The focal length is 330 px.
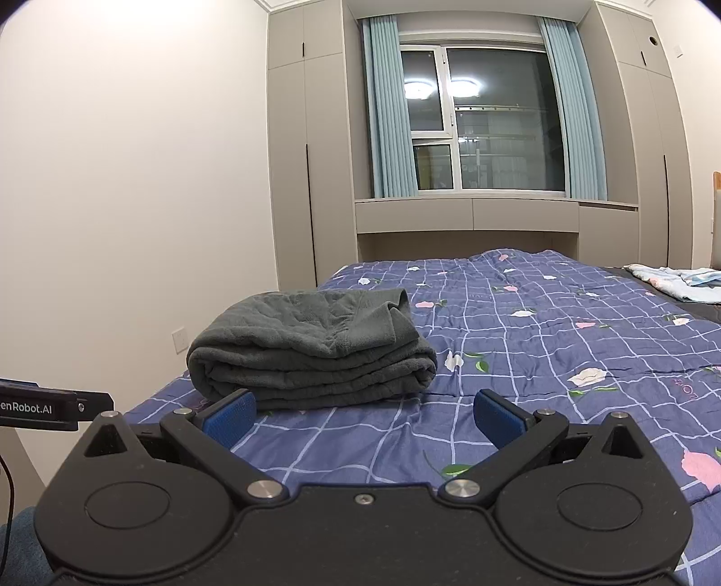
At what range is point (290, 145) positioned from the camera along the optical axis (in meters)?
1.96

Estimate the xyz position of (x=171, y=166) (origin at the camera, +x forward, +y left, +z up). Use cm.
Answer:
(119.6, 85.0, 62.3)

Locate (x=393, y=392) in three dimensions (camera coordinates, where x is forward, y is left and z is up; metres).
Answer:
(0.359, -0.030, -0.091)

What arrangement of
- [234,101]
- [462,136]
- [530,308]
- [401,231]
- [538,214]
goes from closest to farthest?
[530,308], [234,101], [538,214], [401,231], [462,136]

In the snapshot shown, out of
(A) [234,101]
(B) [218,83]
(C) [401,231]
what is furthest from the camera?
(C) [401,231]

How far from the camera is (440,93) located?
7.469 feet

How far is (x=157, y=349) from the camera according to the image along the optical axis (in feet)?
3.86

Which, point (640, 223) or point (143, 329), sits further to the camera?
point (640, 223)

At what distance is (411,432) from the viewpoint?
0.30 meters

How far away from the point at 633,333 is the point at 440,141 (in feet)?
7.70

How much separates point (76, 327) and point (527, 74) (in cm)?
342.0

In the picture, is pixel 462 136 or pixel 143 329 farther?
pixel 462 136

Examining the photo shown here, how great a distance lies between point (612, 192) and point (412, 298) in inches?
85.46

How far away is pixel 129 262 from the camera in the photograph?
1.03 meters

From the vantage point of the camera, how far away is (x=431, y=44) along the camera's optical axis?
211.5 centimetres

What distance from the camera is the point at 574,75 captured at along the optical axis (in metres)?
1.77

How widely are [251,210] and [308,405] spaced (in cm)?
177.5

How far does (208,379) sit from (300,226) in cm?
186.3

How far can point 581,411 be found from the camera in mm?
288

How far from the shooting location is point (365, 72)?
216.1cm

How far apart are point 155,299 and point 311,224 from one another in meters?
1.15

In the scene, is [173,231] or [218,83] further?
[218,83]

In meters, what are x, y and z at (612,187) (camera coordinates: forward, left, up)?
(1.877, -1.812, 0.893)
